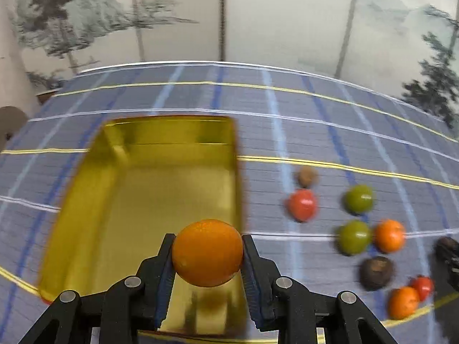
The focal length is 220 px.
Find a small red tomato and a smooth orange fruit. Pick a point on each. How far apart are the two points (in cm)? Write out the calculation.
Small red tomato: at (302, 203), depth: about 20.9 cm
Smooth orange fruit: at (207, 248), depth: about 9.6 cm
Gap in the image plane: about 9.8 cm
Depth gap = 20.9 - 9.6 = 11.3 cm
Distance = sqrt(gap in the image plane^2 + depth gap^2) = sqrt(9.8^2 + 11.3^2) = 15.0 cm
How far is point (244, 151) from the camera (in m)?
0.293
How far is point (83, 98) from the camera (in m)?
0.422
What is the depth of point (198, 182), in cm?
26.1
